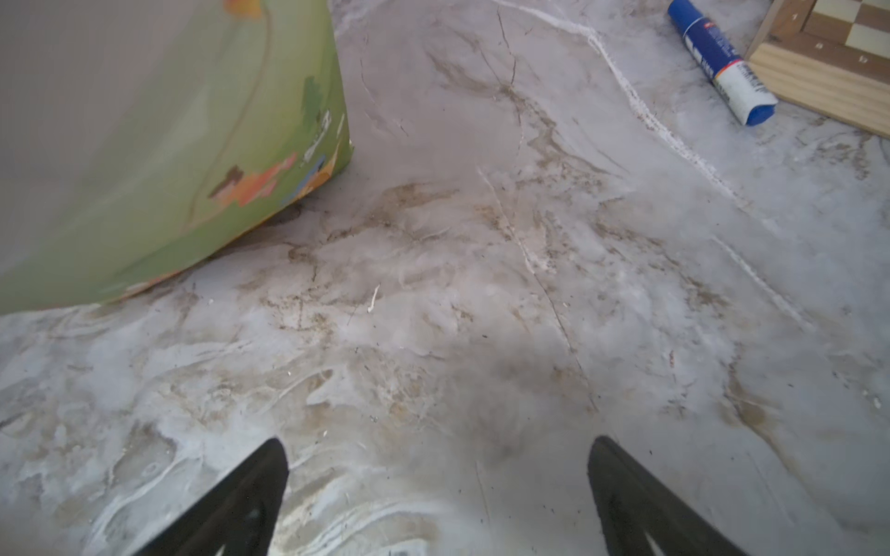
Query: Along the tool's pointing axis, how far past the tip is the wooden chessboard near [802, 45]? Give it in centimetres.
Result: Around 20.0 centimetres
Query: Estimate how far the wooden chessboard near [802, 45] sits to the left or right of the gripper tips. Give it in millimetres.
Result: Right: 251 millimetres
